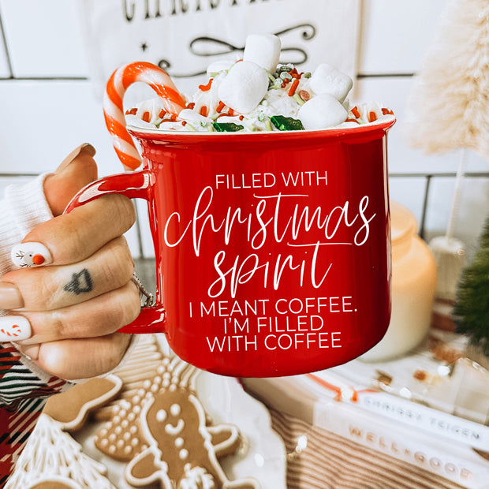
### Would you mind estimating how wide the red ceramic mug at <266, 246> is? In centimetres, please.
9.0 cm

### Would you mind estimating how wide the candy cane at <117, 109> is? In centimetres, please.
3.2 cm

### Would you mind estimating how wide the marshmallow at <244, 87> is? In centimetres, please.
1.8 cm

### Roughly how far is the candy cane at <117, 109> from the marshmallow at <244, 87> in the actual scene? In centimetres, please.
7.2 cm

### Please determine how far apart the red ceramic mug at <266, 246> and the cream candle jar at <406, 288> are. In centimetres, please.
16.4 cm

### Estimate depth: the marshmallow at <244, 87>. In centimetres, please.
23.8 cm

